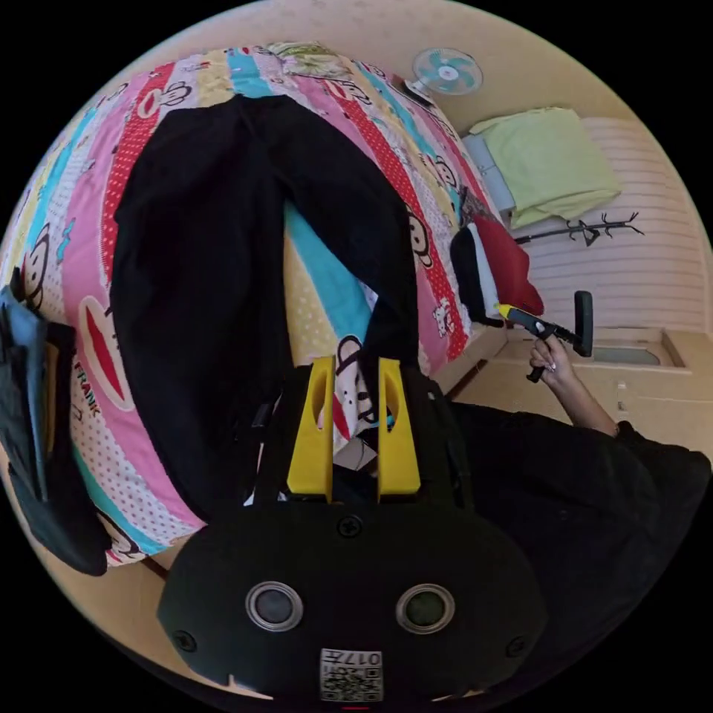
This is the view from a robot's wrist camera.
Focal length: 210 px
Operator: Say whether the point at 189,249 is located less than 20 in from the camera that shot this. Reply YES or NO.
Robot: YES
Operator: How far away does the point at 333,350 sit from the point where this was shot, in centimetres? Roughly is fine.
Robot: 38 cm
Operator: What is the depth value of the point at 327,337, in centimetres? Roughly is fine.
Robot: 37 cm
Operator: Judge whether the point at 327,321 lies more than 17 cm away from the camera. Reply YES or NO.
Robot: YES
